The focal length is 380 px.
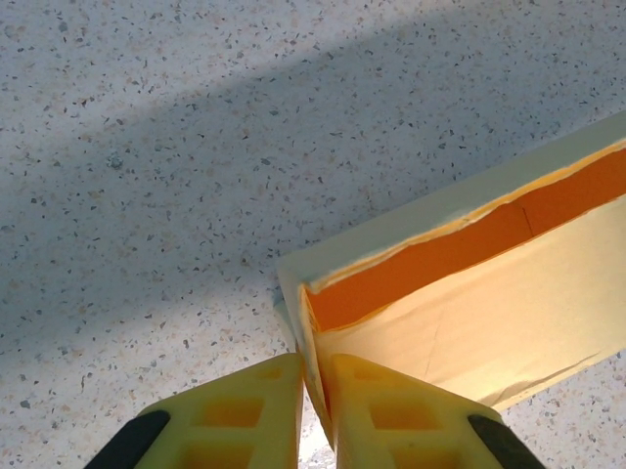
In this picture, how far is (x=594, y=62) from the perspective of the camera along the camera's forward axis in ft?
0.754

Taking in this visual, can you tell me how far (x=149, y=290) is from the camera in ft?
0.592

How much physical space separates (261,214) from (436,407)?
0.461ft

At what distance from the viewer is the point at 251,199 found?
0.192 m

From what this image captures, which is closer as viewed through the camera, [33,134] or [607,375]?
[33,134]

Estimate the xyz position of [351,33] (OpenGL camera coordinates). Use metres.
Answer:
(0.021, 0.110, -0.207)

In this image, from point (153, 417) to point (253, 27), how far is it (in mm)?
196

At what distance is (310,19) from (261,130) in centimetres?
6.9

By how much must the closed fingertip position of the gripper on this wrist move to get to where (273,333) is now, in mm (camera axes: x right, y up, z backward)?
(-21, -15, -94)

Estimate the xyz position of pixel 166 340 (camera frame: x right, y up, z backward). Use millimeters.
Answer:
(-69, -51, -180)

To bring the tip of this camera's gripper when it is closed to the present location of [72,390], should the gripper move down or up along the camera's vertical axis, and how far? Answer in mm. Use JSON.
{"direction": "down", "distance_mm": 37}

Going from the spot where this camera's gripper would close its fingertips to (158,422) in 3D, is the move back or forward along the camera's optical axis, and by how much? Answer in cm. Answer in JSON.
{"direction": "back", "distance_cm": 3.2}

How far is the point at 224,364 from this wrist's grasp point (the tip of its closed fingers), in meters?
0.104

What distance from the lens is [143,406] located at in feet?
0.576

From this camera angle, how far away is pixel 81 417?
17.1 centimetres

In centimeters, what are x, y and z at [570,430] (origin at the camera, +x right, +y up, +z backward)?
(14.1, -10.8, -20.6)

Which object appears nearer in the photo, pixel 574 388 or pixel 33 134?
pixel 33 134

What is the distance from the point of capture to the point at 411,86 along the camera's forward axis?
8.27 inches

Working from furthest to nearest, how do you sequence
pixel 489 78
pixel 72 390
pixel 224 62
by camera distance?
pixel 489 78 > pixel 224 62 > pixel 72 390

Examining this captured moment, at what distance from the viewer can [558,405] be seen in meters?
0.207

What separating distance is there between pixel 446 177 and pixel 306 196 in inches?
3.10

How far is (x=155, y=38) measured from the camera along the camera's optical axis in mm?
191

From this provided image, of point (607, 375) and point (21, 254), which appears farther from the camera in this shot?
point (607, 375)

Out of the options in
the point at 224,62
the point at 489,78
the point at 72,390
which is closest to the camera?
the point at 72,390

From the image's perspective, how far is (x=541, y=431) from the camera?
0.669 ft

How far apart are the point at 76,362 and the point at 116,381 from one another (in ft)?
0.065
